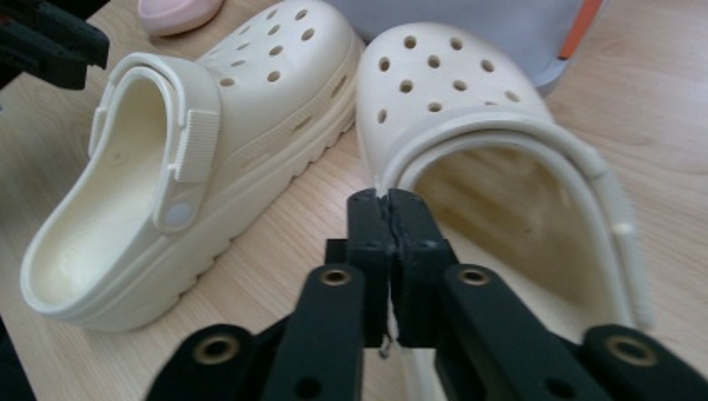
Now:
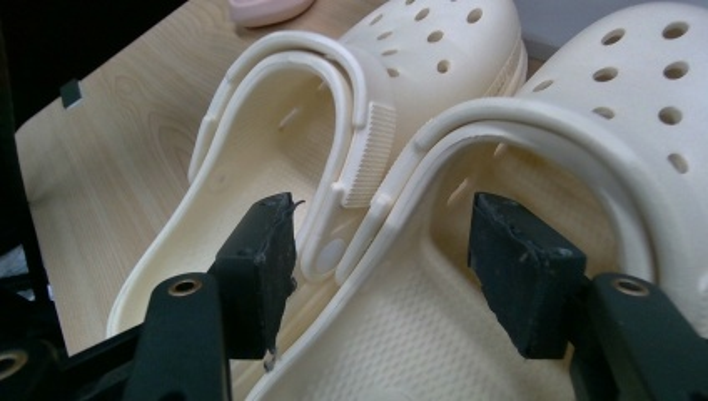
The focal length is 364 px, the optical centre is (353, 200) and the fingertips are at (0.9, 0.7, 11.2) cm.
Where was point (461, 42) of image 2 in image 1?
[293, 56]
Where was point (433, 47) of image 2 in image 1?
[271, 60]
